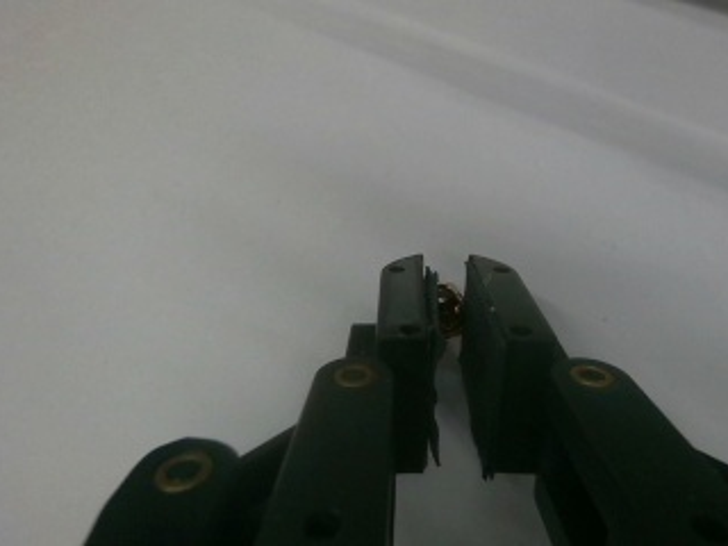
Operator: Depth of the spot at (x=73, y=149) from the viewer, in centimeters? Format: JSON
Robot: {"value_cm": 15.5}
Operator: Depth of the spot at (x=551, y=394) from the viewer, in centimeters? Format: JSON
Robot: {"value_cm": 6.8}
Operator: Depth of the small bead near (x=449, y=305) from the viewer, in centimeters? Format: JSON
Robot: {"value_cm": 10.2}
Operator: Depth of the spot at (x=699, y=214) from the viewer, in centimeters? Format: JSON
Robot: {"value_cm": 12.7}
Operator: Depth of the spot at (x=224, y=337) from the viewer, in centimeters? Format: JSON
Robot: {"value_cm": 12.6}
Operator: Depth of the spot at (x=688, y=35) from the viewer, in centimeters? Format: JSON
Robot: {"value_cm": 15.2}
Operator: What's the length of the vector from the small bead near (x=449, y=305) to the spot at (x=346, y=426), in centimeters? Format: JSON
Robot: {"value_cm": 4.7}
